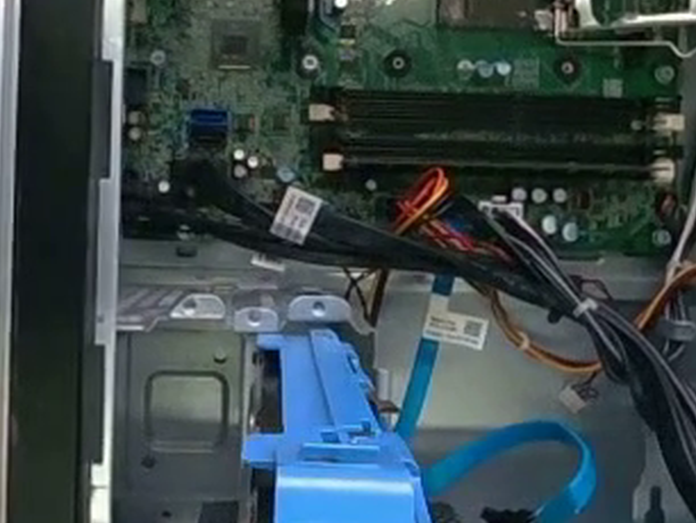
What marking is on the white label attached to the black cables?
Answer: A square code and small print
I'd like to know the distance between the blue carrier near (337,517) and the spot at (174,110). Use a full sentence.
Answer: A string stretched from the blue carrier near (337,517) to the spot at (174,110) would measure 298 millimetres.
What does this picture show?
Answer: It shows the inside of an opened computer case, with a green circuit board at the top, bundled cables across the middle and a blue plastic part below.
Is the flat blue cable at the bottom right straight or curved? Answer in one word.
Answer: Curved
